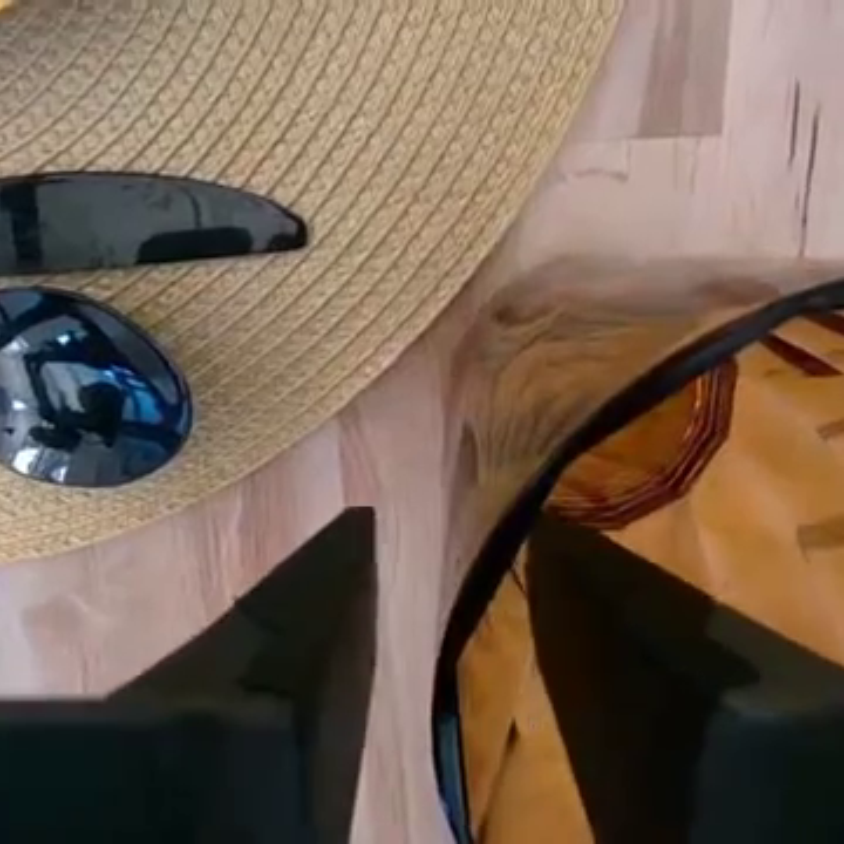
Q1. Measure the sideways offset of the placemat near (338, 352) from the jaws. Report lengths in centimetres. Tell me briefly.
A1. Probably 2.0 cm left.

Q2. How much should the hand move in the plane perpendicular to the gripper's axis to point right at the spoon near (69, 388) in centimetres? Answer in a sentence.
A2. I'd say 7.4 cm left and 0.8 cm up.

Q3. Moving forward 18 cm along where it's aimed, does the hand stay short of the placemat near (338, 352)? Yes or no?
A3. No

